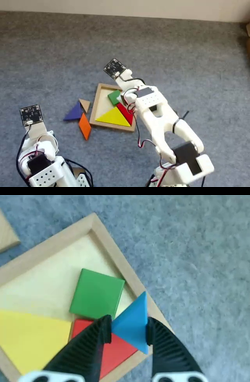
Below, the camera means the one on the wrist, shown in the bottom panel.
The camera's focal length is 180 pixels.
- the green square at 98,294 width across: 3.5 cm.
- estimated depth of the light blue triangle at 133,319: 11.1 cm.
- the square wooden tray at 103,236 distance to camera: 14.2 cm.
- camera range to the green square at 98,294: 13.8 cm.
